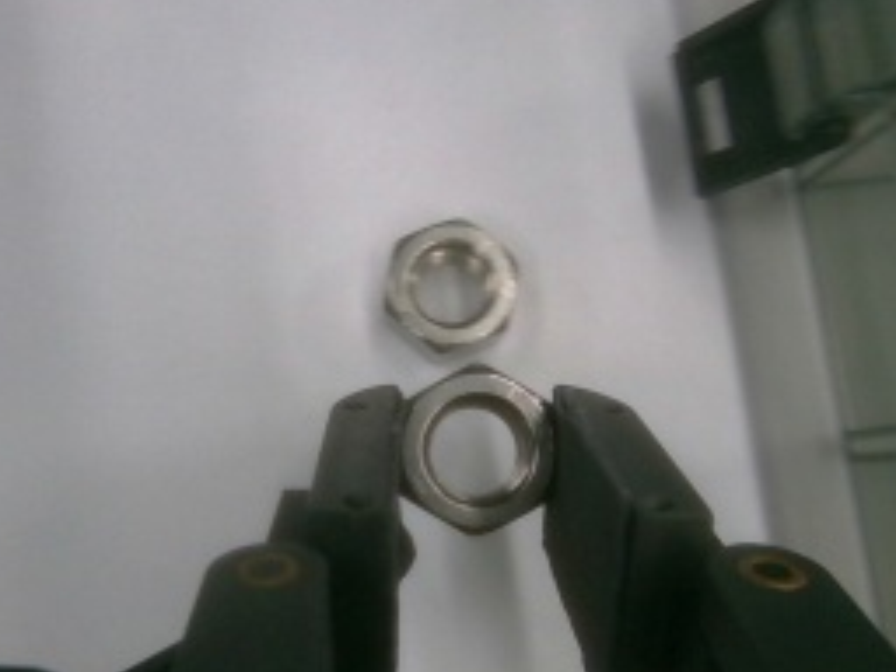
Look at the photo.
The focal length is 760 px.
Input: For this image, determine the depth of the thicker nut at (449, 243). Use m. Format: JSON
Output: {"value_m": 0.13}
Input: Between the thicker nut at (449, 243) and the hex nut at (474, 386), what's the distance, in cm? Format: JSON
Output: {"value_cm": 4}
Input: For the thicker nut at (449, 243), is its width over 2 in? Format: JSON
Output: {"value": false}
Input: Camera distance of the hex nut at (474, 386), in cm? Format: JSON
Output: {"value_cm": 9}
